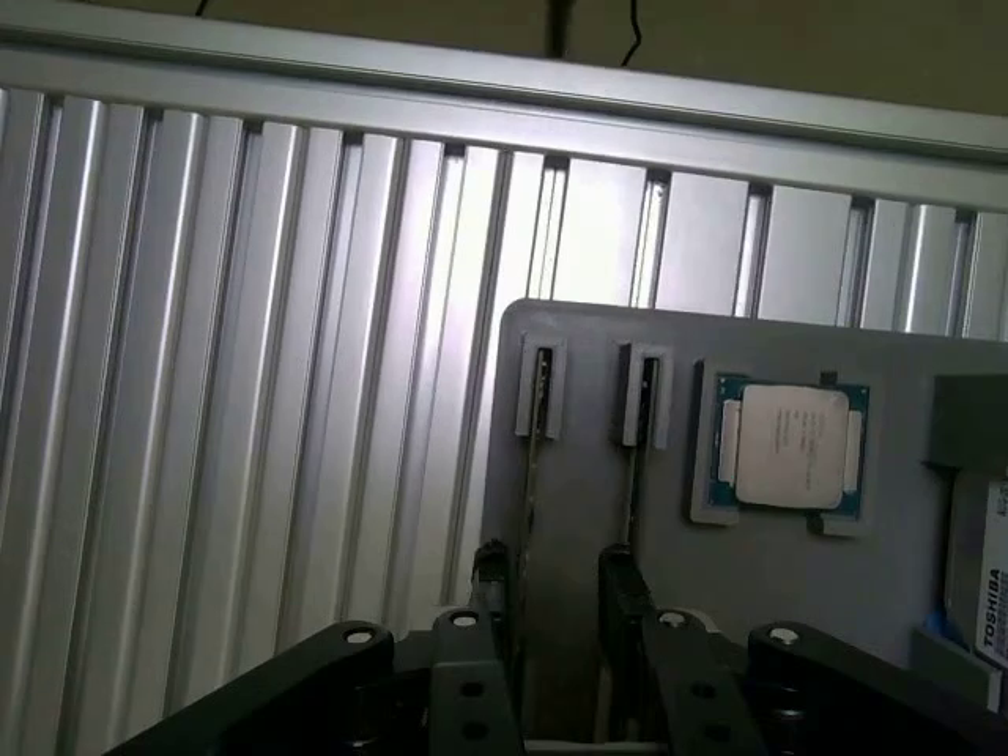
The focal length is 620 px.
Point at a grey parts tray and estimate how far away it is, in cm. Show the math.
Location: (859, 578)
Edges: (484, 513), (940, 555)
Apparent span = sqrt((940 - 484)^2 + (555 - 513)^2) = 458 px
Physical span ≈ 16.9 cm
Distance from the camera = focal length * physical span / apparent span = 620 * 16.9 / 458 = 22.9 cm
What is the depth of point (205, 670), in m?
0.24
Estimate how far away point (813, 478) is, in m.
0.21
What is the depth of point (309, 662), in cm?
9.2
